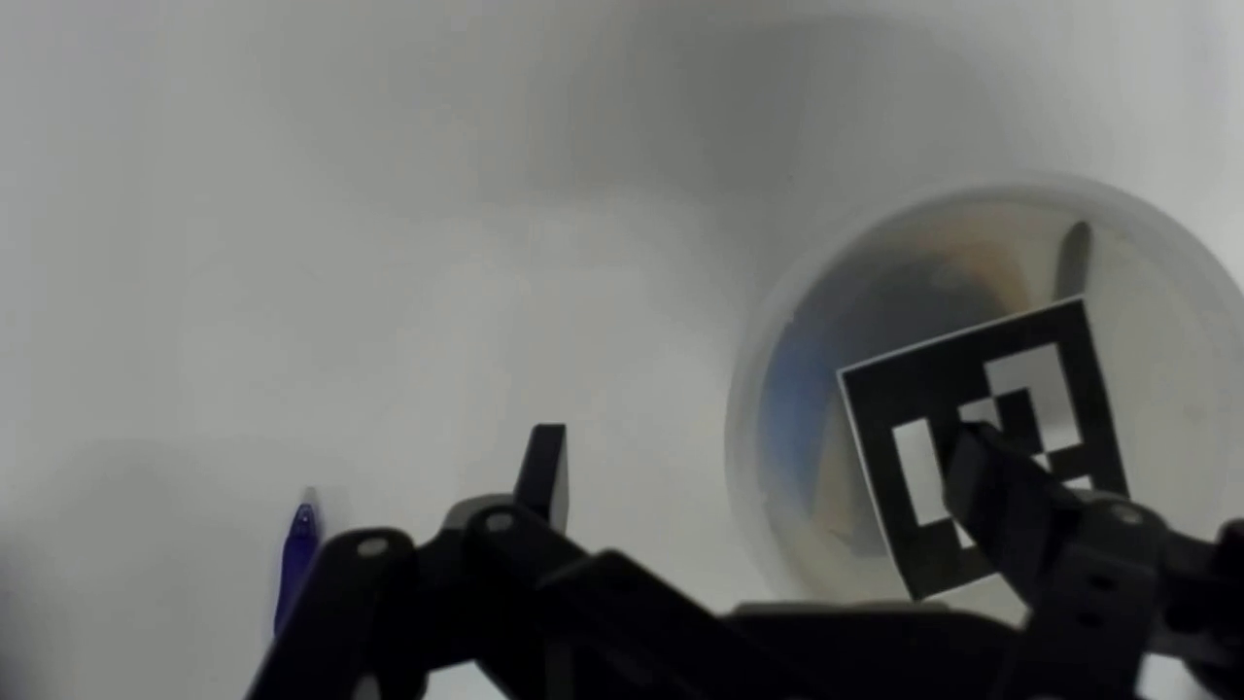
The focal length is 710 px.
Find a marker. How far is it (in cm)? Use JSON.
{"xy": [304, 528], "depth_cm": 24.1}
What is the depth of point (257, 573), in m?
0.246
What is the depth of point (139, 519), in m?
0.246
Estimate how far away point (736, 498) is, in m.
0.240
